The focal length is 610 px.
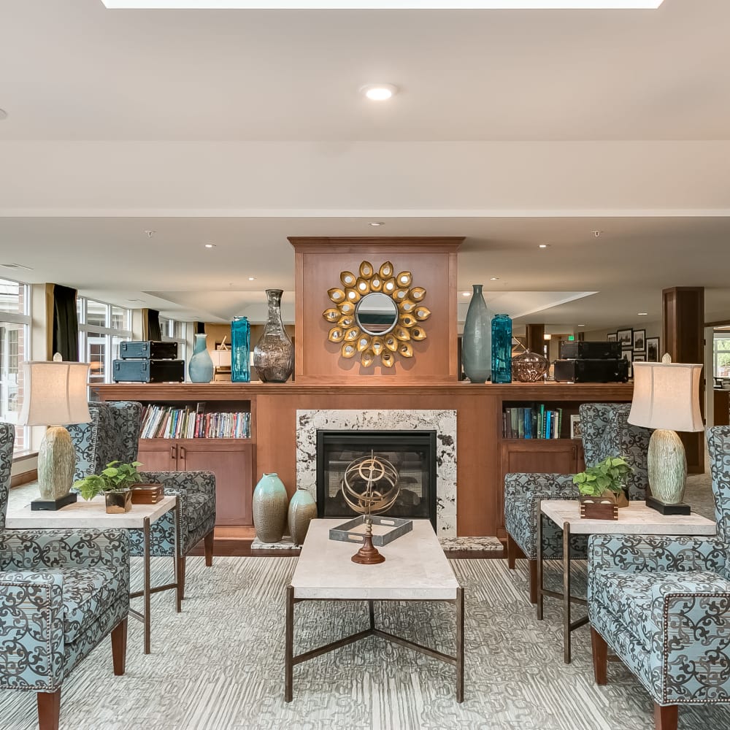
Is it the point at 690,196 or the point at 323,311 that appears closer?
the point at 690,196

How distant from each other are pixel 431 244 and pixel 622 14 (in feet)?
8.40

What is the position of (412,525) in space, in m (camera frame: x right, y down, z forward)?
(0.25, 0.85, 3.26)

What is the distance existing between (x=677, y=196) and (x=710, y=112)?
0.89 metres

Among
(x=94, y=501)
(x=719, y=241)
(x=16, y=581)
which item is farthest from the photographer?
(x=719, y=241)

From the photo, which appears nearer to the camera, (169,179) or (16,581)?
(16,581)

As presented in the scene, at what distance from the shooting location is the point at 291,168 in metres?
3.61

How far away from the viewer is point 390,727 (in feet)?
7.35

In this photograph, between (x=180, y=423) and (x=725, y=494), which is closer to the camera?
(x=725, y=494)

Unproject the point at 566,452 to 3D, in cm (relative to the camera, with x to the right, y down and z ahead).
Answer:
(154, 67, 471)

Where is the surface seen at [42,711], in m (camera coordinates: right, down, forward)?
(-1.09, 1.17, 2.07)

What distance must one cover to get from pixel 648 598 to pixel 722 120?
2352 mm

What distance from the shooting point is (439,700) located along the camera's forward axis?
7.97ft

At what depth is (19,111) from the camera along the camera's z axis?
295cm

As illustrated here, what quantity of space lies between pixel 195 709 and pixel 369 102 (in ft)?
8.89

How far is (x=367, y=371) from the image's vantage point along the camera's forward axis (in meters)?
4.72

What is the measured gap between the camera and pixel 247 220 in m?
4.05

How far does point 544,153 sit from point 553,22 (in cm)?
136

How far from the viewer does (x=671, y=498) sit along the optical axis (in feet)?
9.52

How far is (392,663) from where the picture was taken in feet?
8.93

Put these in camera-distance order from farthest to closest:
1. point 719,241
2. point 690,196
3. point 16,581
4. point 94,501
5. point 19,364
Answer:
1. point 19,364
2. point 719,241
3. point 690,196
4. point 94,501
5. point 16,581

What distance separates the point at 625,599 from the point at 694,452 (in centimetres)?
611

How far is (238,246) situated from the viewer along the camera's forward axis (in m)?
5.00
